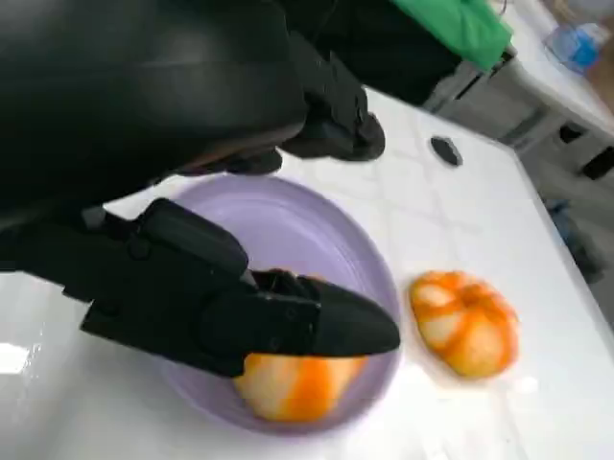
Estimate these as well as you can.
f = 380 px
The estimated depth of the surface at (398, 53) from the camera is 67.9 cm.
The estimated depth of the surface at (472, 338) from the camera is 30.5 cm.
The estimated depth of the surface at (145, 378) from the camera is 21.8 cm.
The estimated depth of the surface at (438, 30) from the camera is 64.3 cm.
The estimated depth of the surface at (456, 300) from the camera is 32.7 cm.
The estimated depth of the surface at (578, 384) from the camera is 39.4 cm.
